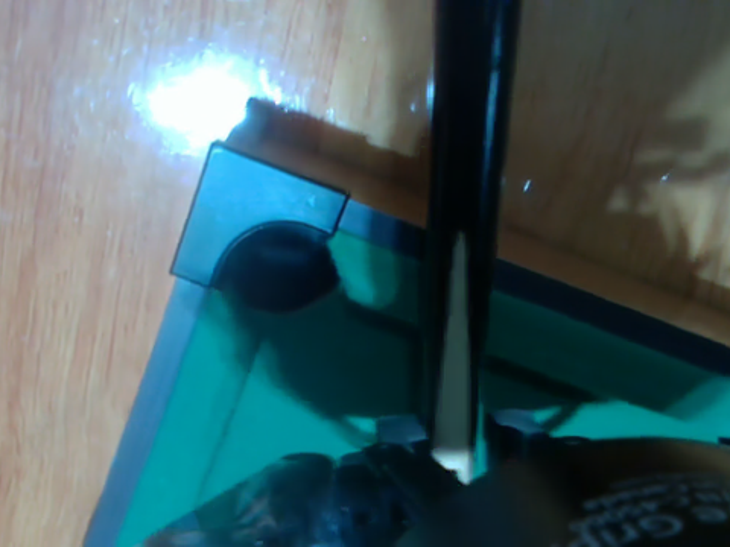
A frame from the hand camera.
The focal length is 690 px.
> Can you estimate how far the spot at pixel (707, 155) is from the spot at pixel (34, 61) (inches)? Number only.
9.7
> What's the distance from my viewpoint to the spot at pixel (231, 140) (inches)? Number only.
9.8
> Quick one: depth of the spot at pixel (218, 491) (inches)? Number only.
9.1
> If I'm looking through this camera, how far away is the spot at pixel (525, 110) (inches)? Number only.
10.0
